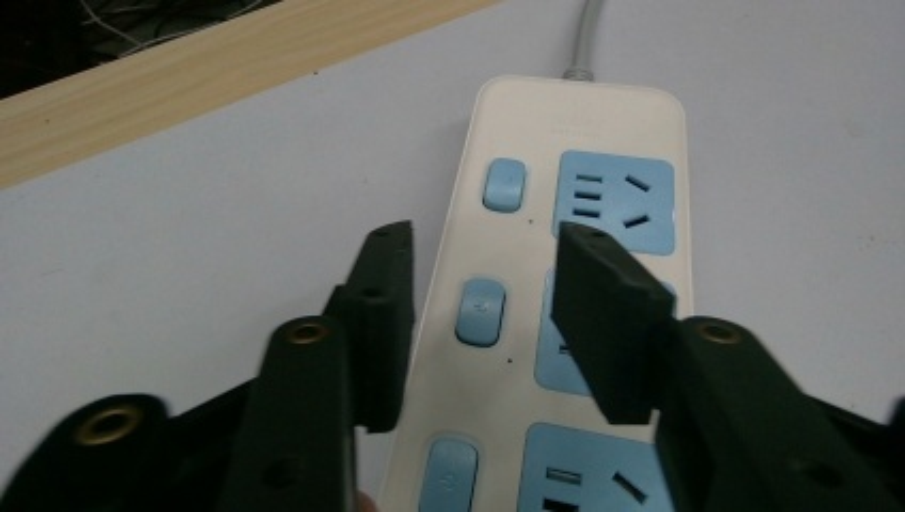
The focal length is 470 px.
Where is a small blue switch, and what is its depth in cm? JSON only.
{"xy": [504, 186], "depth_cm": 14.2}
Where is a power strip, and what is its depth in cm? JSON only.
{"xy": [506, 444], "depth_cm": 10.9}
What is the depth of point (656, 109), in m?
0.154
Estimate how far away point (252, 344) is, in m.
0.157
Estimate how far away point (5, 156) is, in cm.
23.2
